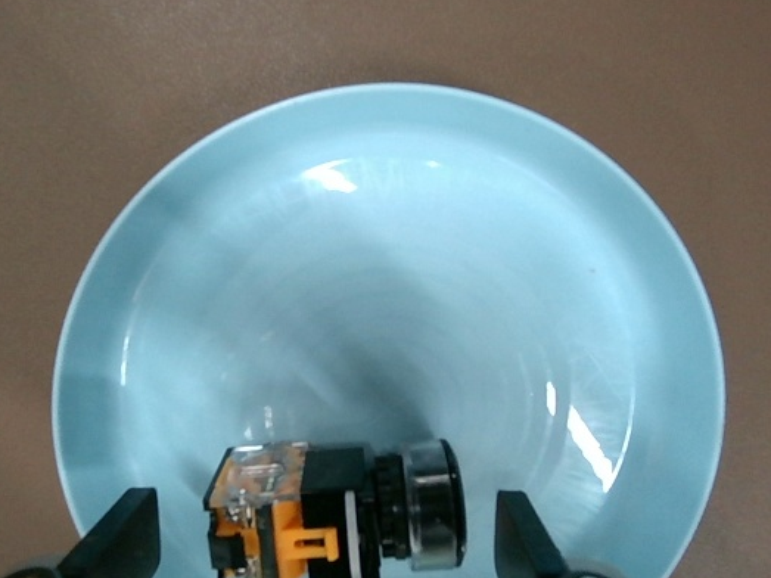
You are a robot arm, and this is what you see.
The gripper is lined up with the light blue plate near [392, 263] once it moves two centimetres right and seven centimetres up.
